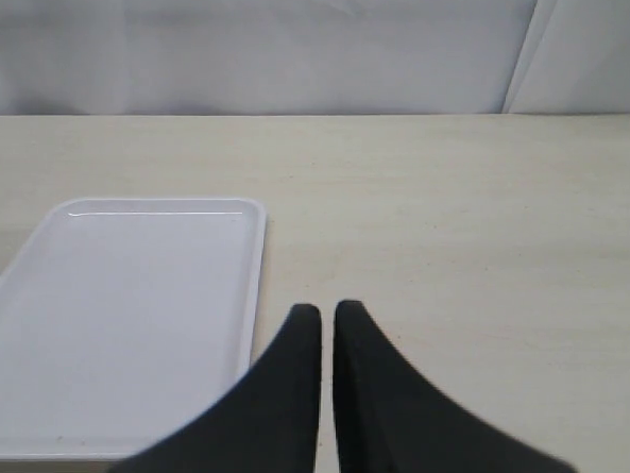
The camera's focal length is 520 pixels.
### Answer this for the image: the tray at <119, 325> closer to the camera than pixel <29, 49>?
yes

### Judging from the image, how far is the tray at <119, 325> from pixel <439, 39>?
444 millimetres

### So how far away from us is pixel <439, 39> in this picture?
575 millimetres

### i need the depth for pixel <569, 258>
412 millimetres

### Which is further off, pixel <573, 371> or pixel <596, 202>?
pixel <596, 202>

